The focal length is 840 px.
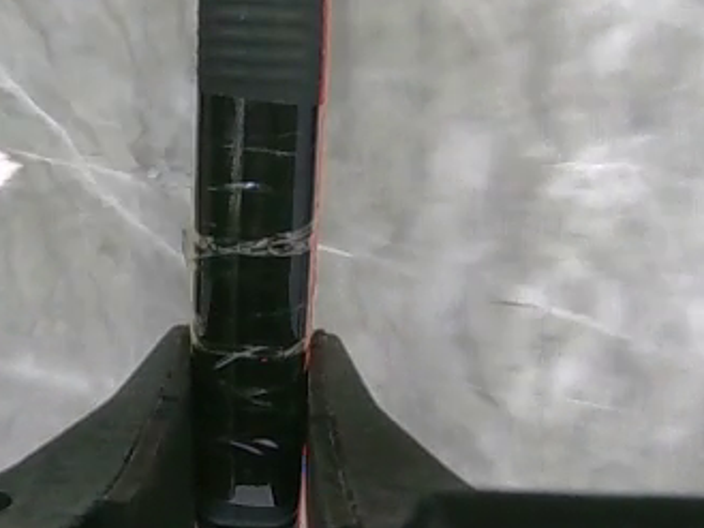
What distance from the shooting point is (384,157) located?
0.611 feet

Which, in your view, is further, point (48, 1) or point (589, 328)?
point (589, 328)

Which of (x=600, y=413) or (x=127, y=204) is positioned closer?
(x=127, y=204)

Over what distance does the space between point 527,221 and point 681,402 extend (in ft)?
0.26

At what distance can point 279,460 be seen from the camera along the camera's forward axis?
0.415ft

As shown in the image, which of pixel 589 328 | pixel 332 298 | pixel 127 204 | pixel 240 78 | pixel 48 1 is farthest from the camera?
pixel 589 328

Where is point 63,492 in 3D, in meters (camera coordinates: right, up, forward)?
(-0.027, -0.021, 0.077)

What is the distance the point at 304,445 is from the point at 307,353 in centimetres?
1.5

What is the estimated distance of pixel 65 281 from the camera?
18.3 centimetres

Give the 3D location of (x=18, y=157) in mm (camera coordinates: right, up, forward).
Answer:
(-69, 22, 168)

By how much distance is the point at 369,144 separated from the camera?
0.604 feet

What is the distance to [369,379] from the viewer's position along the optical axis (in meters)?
0.21

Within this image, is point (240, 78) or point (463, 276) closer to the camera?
point (240, 78)

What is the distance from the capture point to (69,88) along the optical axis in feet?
0.54

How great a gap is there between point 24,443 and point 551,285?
5.31 inches

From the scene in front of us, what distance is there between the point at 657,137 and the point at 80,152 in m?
0.13

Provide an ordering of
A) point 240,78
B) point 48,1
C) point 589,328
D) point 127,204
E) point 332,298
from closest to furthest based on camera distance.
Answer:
point 240,78, point 48,1, point 127,204, point 332,298, point 589,328

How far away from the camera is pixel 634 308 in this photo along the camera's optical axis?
222mm

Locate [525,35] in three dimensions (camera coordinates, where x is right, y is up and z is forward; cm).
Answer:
(3.6, 4.9, 18.0)

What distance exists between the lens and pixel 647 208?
20.8 centimetres

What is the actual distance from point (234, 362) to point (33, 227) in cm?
7.9

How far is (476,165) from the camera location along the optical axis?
7.57 inches
